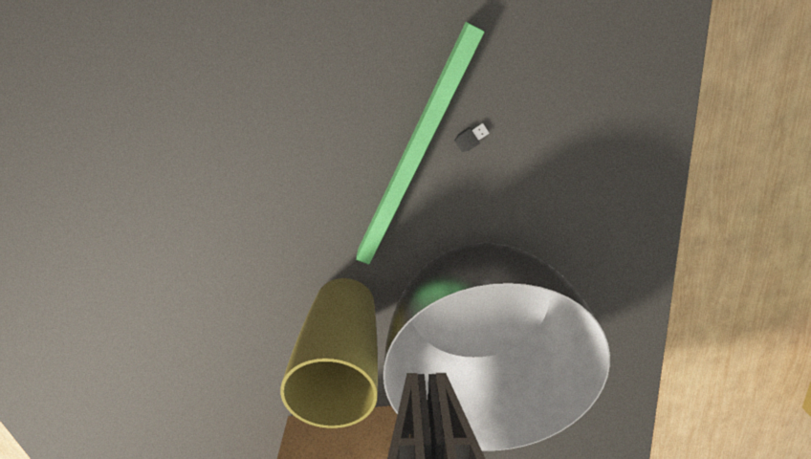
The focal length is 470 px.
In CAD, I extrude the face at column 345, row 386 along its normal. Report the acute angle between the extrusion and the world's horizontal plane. roughly 3°
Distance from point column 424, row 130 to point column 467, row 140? roughly 46 millimeters
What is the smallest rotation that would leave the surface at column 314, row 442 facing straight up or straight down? roughly 90°
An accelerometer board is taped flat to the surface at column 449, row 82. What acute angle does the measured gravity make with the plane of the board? roughly 90°
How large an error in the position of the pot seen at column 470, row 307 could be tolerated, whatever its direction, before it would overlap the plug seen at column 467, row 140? roughly 95 millimeters
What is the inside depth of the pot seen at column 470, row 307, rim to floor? roughly 112 millimeters
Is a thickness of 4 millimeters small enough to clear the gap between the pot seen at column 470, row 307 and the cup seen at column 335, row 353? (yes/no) yes
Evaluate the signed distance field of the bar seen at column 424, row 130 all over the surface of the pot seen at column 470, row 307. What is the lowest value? roughly 46 millimeters
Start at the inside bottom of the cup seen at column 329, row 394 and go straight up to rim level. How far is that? roughly 131 millimeters
